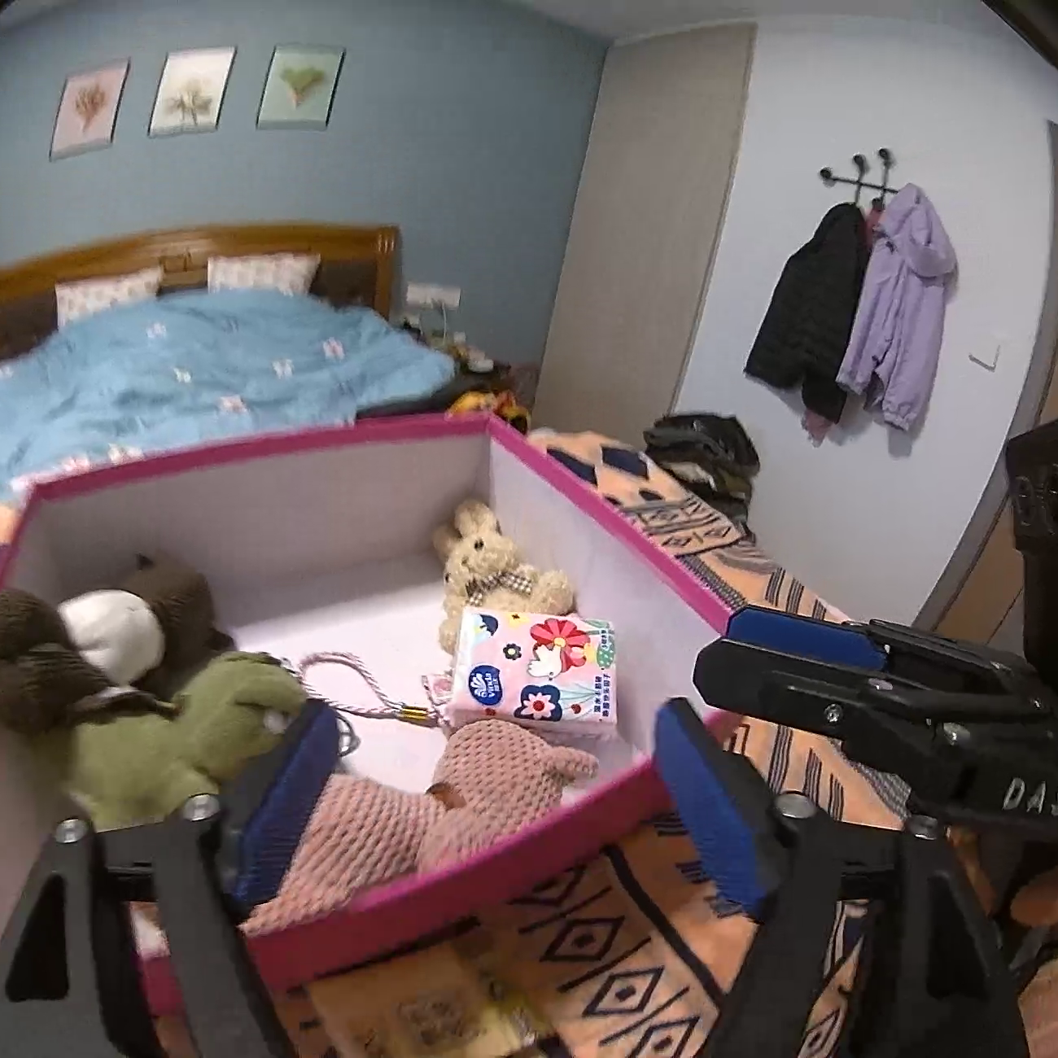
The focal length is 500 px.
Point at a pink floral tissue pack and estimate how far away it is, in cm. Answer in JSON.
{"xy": [535, 675], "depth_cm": 21.6}
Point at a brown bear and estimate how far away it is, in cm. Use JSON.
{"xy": [104, 627], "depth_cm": 16.2}
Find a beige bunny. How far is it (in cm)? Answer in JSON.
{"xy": [487, 570], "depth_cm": 29.8}
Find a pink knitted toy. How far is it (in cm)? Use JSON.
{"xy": [413, 806], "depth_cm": 15.9}
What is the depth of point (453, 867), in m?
0.10
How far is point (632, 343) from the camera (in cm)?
181.7
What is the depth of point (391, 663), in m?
0.28
